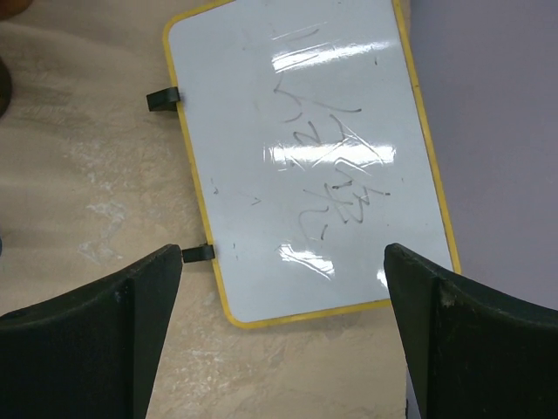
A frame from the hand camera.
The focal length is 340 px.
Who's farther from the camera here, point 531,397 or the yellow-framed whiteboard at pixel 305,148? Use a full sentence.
When point 531,397 and the yellow-framed whiteboard at pixel 305,148 are compared by camera distance, the farther is the yellow-framed whiteboard at pixel 305,148.
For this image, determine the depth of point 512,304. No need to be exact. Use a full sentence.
From the viewpoint of this photo, point 512,304 is 3 inches away.
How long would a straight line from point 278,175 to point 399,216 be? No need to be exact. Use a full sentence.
Going straight from point 278,175 to point 399,216 covers 4 inches.
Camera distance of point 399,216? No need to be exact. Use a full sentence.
The estimated depth of point 399,216 from the camera is 11 inches.
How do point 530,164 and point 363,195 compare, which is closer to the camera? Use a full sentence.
Between point 530,164 and point 363,195, the lens is nearest to point 363,195.
